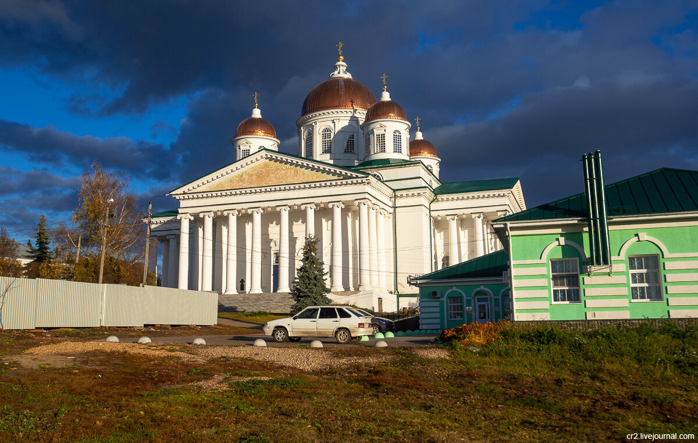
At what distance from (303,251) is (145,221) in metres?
20.1

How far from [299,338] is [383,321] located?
6842 mm

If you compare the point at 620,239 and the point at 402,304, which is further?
the point at 402,304

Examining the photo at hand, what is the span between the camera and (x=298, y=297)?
35969 mm

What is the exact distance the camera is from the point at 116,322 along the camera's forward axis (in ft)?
93.9

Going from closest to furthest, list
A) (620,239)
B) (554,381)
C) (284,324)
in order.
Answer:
(554,381), (620,239), (284,324)

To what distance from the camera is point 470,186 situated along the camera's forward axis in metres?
54.7

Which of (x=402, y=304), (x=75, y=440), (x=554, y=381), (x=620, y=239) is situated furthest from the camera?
(x=402, y=304)

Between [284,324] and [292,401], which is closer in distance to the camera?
[292,401]

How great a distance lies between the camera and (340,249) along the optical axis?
45.2 m

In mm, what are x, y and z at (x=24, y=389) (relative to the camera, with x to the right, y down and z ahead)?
(-5505, 2859, 10094)

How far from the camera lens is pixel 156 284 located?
186 ft

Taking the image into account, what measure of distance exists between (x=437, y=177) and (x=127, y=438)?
54346mm

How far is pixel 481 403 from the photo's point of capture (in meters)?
10.6

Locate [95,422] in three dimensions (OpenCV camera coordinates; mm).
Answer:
(-3545, 2812, 8320)

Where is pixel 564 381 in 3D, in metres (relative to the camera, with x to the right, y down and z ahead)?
(4.72, 3.50, 13.03)

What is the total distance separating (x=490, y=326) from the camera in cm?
1728

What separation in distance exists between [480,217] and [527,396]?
42732mm

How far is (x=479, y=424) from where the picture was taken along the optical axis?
29.7ft

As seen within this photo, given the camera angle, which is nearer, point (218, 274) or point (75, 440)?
point (75, 440)

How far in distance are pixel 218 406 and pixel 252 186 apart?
3922cm

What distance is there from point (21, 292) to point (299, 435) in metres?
19.9

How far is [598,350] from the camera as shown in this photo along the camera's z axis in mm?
15055
